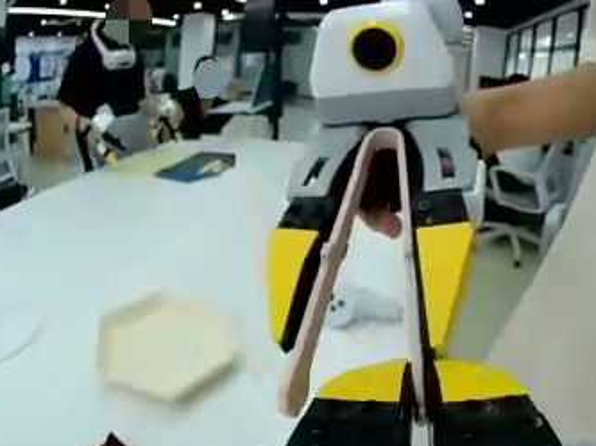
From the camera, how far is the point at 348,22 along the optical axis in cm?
16.8

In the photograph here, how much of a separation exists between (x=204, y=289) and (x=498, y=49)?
625.0cm

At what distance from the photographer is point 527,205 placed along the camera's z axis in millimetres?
1956

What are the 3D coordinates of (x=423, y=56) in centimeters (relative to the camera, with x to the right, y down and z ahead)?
(6.0, -8.3, 16.9)

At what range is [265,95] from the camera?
77.57 inches

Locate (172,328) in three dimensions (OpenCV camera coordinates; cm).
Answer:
(-19.7, 15.8, 54.1)

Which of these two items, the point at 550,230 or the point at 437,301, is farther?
the point at 550,230

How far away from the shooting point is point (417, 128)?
0.613 feet

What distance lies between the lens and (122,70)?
4.530ft

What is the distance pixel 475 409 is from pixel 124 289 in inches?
26.47

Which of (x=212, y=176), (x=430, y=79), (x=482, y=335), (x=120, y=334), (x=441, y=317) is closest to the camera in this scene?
(x=441, y=317)

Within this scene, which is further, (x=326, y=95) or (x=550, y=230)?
(x=550, y=230)

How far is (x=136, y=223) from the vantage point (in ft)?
2.943

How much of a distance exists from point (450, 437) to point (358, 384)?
0.032 meters

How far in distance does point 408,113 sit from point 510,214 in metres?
2.293

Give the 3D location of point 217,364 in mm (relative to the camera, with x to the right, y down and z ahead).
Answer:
(-110, 176, 451)

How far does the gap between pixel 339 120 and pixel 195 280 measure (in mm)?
541

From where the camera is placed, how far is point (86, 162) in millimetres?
1416

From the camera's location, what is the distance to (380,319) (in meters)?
0.572

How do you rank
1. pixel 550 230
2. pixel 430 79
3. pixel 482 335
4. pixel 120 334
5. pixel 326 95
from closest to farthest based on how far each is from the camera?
pixel 430 79
pixel 326 95
pixel 120 334
pixel 550 230
pixel 482 335

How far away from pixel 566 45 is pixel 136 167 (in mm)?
5154

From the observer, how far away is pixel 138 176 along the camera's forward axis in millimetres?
1234

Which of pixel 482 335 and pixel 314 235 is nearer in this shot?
pixel 314 235
